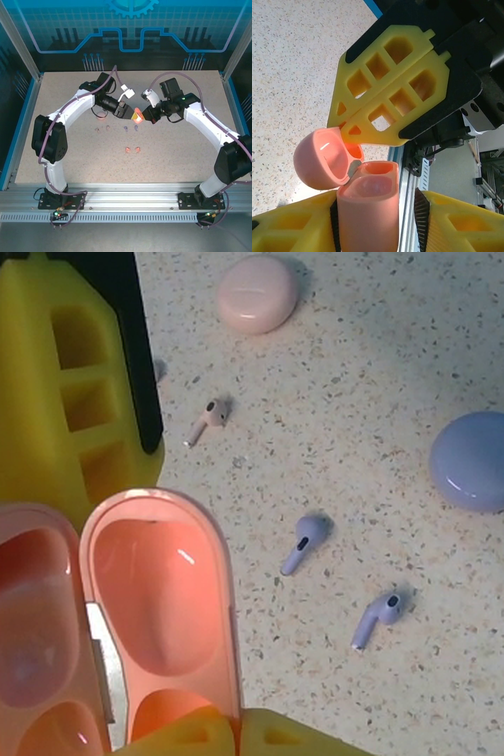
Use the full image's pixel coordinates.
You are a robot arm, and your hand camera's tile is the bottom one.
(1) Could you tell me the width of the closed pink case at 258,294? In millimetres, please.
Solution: About 48 millimetres.
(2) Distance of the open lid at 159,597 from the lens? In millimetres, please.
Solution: Somewhere near 85 millimetres.
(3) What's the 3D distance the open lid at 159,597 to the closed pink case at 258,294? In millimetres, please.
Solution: Just about 277 millimetres.
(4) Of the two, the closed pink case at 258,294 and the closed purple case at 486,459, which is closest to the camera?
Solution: The closed purple case sits closer.
